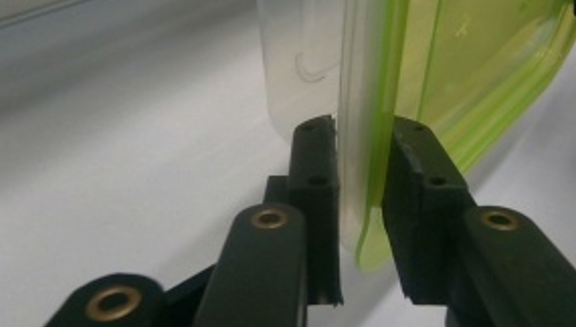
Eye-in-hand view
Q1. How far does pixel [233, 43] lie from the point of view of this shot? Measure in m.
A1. That's 0.214 metres.

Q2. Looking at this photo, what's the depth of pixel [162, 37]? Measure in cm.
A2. Depth: 20.5 centimetres.

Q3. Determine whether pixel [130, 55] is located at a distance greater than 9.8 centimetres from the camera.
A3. yes

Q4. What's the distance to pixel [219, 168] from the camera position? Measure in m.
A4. Roughly 0.176 metres from the viewpoint.

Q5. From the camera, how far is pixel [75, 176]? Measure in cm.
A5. Around 16.0 centimetres.

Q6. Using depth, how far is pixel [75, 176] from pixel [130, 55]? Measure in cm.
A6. It comes to 6.2 centimetres.

